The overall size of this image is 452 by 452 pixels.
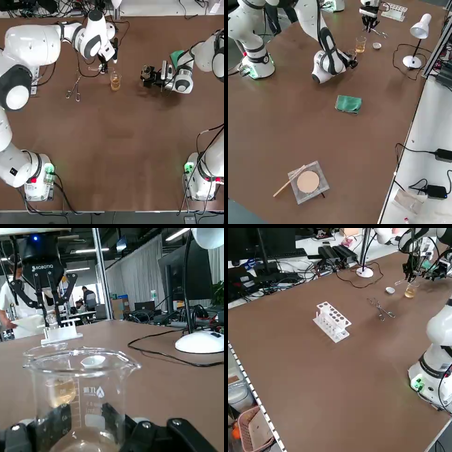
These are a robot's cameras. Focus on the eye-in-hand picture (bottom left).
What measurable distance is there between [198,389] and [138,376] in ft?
0.384

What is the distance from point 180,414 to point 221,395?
3.11 inches

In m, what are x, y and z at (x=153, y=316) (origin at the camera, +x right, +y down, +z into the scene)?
(0.256, -0.148, 1.156)

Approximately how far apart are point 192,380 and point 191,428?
253mm

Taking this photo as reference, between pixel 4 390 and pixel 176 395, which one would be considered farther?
pixel 4 390

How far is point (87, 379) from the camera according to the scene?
114 mm

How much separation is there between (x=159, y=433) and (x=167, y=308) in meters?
1.182

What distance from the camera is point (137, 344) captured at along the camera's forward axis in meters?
0.634

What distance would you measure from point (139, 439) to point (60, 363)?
0.088 meters

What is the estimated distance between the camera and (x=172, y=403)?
10.85 inches

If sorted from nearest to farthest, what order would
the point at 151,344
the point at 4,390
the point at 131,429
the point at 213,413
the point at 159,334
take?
the point at 131,429
the point at 213,413
the point at 4,390
the point at 151,344
the point at 159,334

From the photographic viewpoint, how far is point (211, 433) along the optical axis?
20.9cm

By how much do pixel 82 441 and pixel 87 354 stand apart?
0.071m

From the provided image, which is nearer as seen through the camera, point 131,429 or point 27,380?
point 131,429

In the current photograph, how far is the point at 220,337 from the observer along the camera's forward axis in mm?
468

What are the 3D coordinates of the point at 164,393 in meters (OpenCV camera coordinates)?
(0.086, 0.088, 0.304)

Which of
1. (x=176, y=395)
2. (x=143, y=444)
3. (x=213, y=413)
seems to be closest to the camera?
(x=143, y=444)

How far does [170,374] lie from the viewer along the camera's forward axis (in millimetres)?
370

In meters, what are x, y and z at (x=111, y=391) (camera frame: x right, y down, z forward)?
(0.000, 0.034, 0.119)

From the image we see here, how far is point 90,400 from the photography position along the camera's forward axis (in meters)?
0.115

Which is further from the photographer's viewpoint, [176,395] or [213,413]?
[176,395]

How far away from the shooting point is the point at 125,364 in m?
0.126

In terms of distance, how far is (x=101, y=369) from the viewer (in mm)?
118
